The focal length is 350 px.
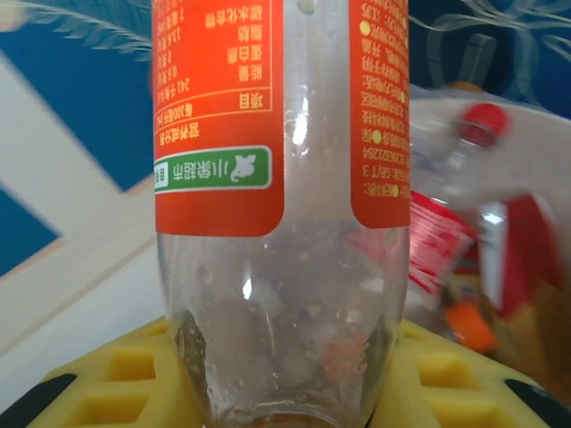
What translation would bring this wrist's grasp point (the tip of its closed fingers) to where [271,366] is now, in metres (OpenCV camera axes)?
(-0.003, -0.009, -0.037)

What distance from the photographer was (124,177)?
63.1cm

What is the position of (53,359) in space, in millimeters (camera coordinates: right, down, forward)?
(-392, 249, 592)

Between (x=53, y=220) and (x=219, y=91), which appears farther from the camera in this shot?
(x=53, y=220)

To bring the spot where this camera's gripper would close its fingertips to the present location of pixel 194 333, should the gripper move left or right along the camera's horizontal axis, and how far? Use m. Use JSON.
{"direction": "left", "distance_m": 0.017}

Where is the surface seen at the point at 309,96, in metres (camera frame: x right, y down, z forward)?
(0.005, -0.021, 0.063)

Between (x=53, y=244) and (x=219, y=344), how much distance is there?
0.68 meters

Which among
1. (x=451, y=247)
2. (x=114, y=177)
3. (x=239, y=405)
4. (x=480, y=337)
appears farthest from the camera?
(x=114, y=177)

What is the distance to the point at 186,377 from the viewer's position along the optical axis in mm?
66

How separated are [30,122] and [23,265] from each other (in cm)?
24.9

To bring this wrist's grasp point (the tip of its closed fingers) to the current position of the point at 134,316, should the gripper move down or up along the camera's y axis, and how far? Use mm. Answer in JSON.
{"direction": "down", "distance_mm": 145}

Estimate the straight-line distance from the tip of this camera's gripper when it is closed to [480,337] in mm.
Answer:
188

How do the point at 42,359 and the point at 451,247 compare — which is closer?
the point at 451,247

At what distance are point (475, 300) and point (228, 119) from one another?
239 millimetres

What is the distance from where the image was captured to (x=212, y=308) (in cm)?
6.2

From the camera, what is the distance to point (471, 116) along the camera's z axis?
0.774 feet

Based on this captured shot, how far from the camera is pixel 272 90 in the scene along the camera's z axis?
0.202 ft

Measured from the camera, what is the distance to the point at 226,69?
62 mm

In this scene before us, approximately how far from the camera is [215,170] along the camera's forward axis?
0.06 m

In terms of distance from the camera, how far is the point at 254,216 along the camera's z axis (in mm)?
61

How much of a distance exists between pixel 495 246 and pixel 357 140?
211 millimetres

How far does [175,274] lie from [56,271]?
0.69m

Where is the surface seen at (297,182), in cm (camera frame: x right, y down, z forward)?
(0.2, -0.6, 6.2)

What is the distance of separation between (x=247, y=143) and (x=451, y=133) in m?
0.23

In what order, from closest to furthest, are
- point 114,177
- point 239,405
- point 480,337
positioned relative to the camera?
point 239,405, point 480,337, point 114,177

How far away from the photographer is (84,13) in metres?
0.49
